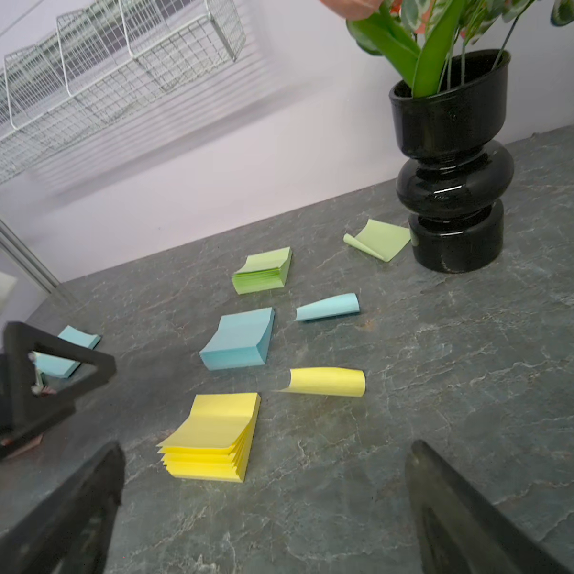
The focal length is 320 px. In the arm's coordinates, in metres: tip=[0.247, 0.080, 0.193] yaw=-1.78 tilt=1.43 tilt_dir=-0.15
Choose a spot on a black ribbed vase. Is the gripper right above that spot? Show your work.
Black ribbed vase: at (458, 172)
Where the gripper would land: below the picture
Error right in the picture ≈ 0.164 m
Error up in the picture ≈ 0.249 m
Picture right, in the arm's axes = (cos(yaw), sin(yaw)) = (cos(-1.78), sin(-1.78)) = (-0.208, -0.978)
Picture up, in the arm's axes = (-sin(yaw), cos(yaw)) = (0.978, -0.208)
Move = error right × picture right + error up × picture up = 0.164 × (-0.208, -0.978) + 0.249 × (0.978, -0.208) = (0.209, -0.212) m
New position = tip + move = (0.247, 0.080) + (0.209, -0.212) = (0.456, -0.132) m
Distance to move = √(0.209² + (-0.212)²) = 0.298 m
Lined up (within 0.02 m)? 0.298 ≥ 0.02, so no
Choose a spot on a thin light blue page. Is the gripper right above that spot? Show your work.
Thin light blue page: at (343, 303)
Where the gripper would land: below the picture
Error right in the picture ≈ 0.028 m
Error up in the picture ≈ 0.245 m
Picture right, in the arm's axes = (cos(yaw), sin(yaw)) = (cos(-1.78), sin(-1.78)) = (-0.208, -0.978)
Picture up, in the arm's axes = (-sin(yaw), cos(yaw)) = (0.978, -0.208)
Move = error right × picture right + error up × picture up = 0.028 × (-0.208, -0.978) + 0.245 × (0.978, -0.208) = (0.234, -0.078) m
New position = tip + move = (0.247, 0.080) + (0.234, -0.078) = (0.481, 0.002) m
Distance to move = √(0.234² + (-0.078)²) = 0.247 m
Lined up (within 0.02 m)? 0.247 ≥ 0.02, so no
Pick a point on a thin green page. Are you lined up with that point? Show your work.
Thin green page: at (381, 240)
Where the gripper would land: below the picture
Error right in the picture ≈ 0.100 m
Error up in the picture ≈ 0.341 m
Picture right, in the arm's axes = (cos(yaw), sin(yaw)) = (cos(-1.78), sin(-1.78)) = (-0.208, -0.978)
Picture up, in the arm's axes = (-sin(yaw), cos(yaw)) = (0.978, -0.208)
Move = error right × picture right + error up × picture up = 0.100 × (-0.208, -0.978) + 0.341 × (0.978, -0.208) = (0.313, -0.169) m
New position = tip + move = (0.247, 0.080) + (0.313, -0.169) = (0.560, -0.089) m
Distance to move = √(0.313² + (-0.169)²) = 0.356 m
Lined up (within 0.02 m)? 0.356 ≥ 0.02, so no
